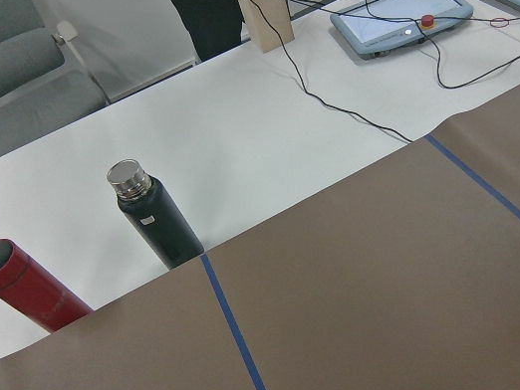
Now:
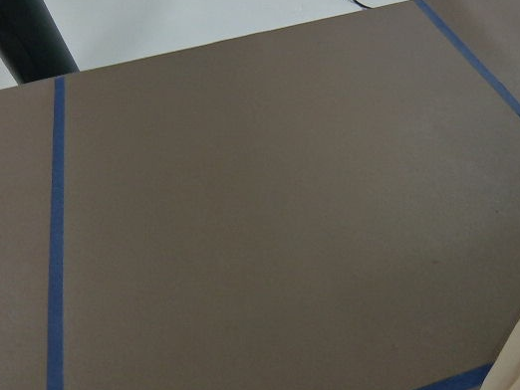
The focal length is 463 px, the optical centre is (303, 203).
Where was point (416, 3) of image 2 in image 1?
[428, 139]
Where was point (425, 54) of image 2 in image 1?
[445, 182]
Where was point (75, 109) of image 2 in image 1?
[222, 277]
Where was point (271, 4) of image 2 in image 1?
[308, 140]
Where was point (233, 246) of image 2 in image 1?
[365, 356]
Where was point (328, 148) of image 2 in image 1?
[402, 272]
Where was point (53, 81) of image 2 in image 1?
[200, 258]
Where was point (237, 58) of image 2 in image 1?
[317, 212]
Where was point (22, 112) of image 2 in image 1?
[187, 287]
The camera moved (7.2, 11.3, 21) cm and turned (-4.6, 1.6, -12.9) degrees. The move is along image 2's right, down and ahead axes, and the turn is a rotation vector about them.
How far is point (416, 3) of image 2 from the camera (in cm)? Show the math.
In image 1: (428, 139)
Lens distortion: small
Corrected for the turn = (428, 139) rotated by (4.6, -1.6, 12.9) degrees = (431, 130)
Disparity in y = 130 − 3 = 127 px
Pixels from centre = 130 − 203 = -73 px
Depth = (focal length × move down − pixels from centre × move ahead) ÷ disparity = (463 × 11.3 − (-73) × 21) ÷ 127 = (5231.9 − (-1533)) ÷ 127 = 6764.9 ÷ 127 = 53.3 cm
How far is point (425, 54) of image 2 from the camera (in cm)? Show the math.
In image 1: (445, 182)
Lens distortion: small
Corrected for the turn = (445, 182) rotated by (4.6, -1.6, 12.9) degrees = (437, 176)
Disparity in y = 176 − 54 = 122 px
Pixels from centre = 176 − 203 = -27 px
Depth = (focal length × move down − pixels from centre × move ahead) ÷ disparity = (463 × 11.3 − (-27) × 21) ÷ 122 = (5231.9 − (-567)) ÷ 122 = 5798.9 ÷ 122 = 47.5 cm
